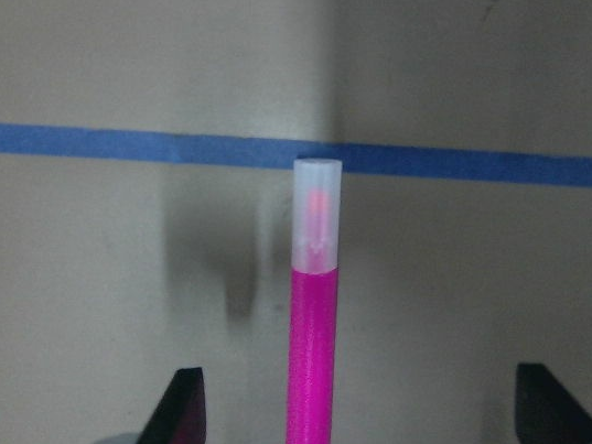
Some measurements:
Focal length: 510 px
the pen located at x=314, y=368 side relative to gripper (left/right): Left
